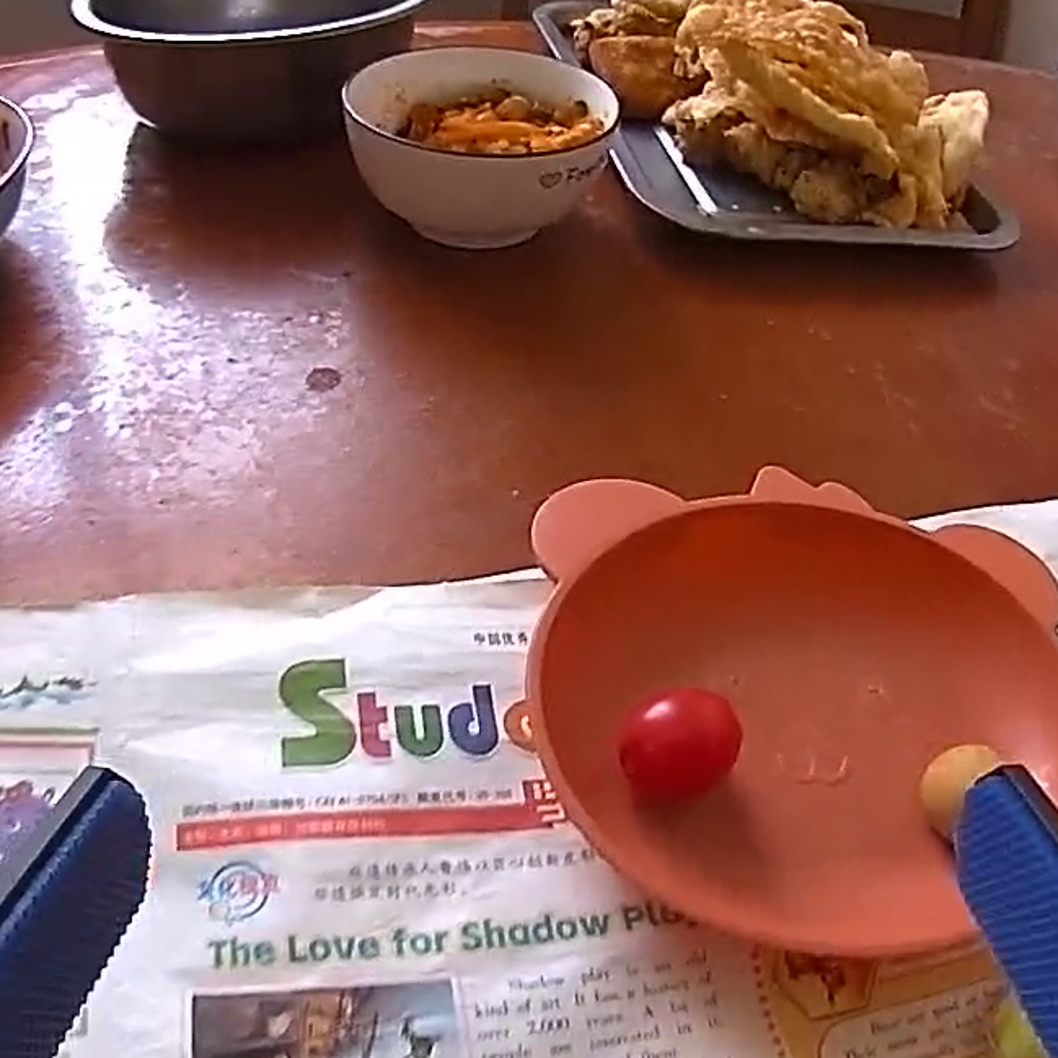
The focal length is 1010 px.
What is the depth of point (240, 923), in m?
0.209
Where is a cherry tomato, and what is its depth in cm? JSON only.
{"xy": [680, 745], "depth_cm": 22.9}
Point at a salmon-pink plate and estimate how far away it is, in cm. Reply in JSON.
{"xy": [876, 612], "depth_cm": 28.5}
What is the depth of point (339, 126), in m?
0.457
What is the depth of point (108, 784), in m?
0.102
